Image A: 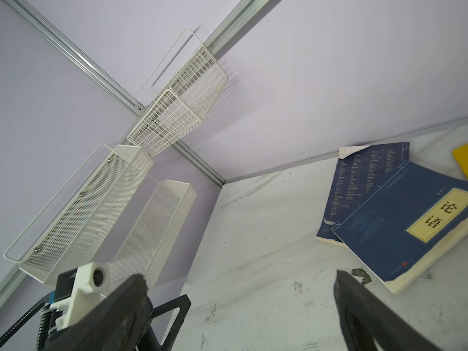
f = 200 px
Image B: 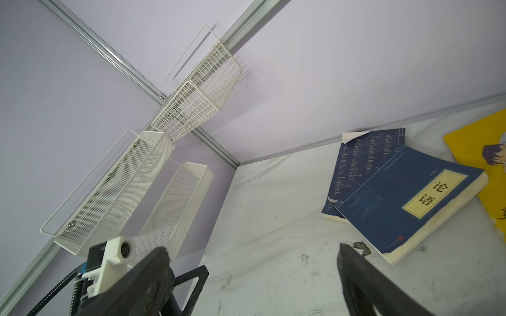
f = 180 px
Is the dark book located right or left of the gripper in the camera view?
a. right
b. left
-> a. right
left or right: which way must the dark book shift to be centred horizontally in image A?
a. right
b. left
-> b. left
